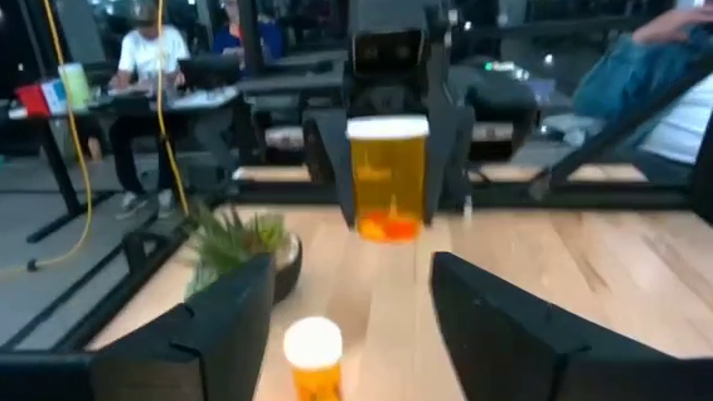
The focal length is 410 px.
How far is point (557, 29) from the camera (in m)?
3.241
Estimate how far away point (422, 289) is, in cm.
46.1
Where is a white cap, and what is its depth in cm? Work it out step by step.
Location: (314, 339)
Opposite edges: (284, 343), (342, 343)
Apparent size = 342 - 284 = 58 px
True size ~ 4.5 cm
Distance = focal length * true size / apparent size = 410 * 4.5 / 58 = 31.8 cm
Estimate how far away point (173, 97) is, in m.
1.961
